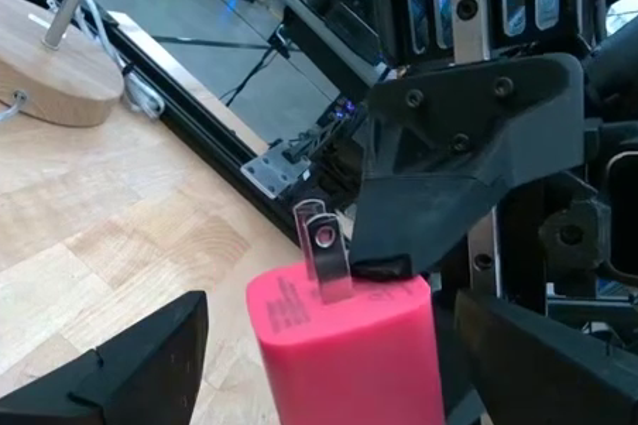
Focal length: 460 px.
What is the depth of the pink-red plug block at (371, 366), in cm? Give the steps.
Physical size ≈ 3.2 cm
Opposite edges: (268, 378), (436, 360)
Size in the image = √((436 − 268)² + (378 − 360)²) = 169 px
Depth = focal length × physical size / size in the image = 460 × 3.2 / 169 = 8.7 cm
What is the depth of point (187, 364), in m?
0.090
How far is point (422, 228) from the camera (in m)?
0.095
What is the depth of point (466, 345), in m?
0.101
